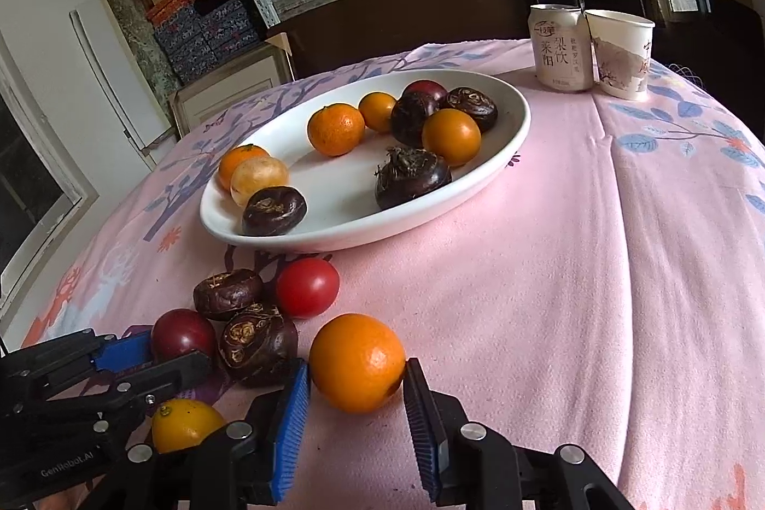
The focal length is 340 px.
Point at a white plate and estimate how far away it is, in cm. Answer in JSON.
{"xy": [338, 197], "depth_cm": 22.4}
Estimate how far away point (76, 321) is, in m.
0.270
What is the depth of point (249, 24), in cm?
100.4
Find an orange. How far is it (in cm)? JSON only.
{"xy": [356, 358], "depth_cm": 10.9}
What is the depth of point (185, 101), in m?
1.193
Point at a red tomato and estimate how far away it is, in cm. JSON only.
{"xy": [308, 286], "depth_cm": 15.7}
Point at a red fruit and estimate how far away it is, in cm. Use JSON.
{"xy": [180, 330], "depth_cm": 15.4}
